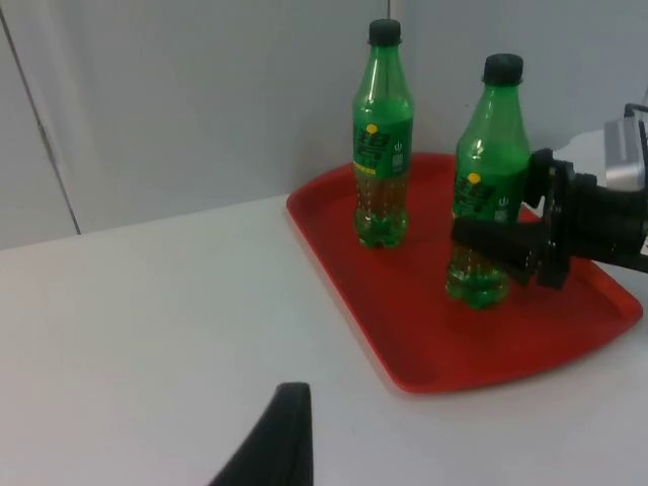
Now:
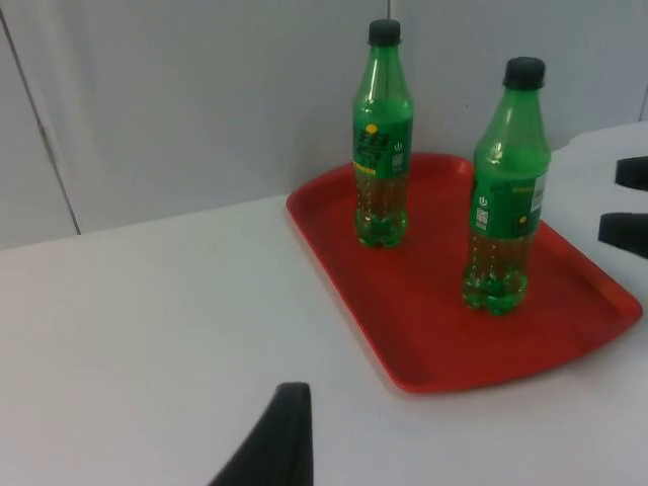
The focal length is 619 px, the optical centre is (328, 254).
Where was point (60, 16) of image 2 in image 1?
[60, 16]
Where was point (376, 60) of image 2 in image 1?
[376, 60]
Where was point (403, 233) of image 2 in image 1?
[403, 233]
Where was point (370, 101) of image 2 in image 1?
[370, 101]
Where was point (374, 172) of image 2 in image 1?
[374, 172]
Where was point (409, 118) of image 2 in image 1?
[409, 119]
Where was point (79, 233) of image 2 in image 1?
[79, 233]
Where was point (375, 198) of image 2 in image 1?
[375, 198]
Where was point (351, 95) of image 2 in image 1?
[352, 95]
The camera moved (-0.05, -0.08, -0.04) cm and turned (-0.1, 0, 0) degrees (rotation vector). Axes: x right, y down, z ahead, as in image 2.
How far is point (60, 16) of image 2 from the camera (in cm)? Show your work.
In image 1: (60, 16)
Lens distortion: small
With the camera's turn undone = (60, 16) rotated by (0.1, 0, 0) degrees = (60, 15)
Disparity in y = 15 - 16 = -1 px, too small to triangulate
Depth ~ 57.6 cm
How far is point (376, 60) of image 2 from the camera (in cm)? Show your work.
In image 1: (376, 60)
Lens distortion: small
With the camera's turn undone = (376, 60) rotated by (0.1, 0, 0) degrees = (376, 59)
Disparity in y = 59 - 60 = -1 px, too small to triangulate
Depth ~ 56.5 cm
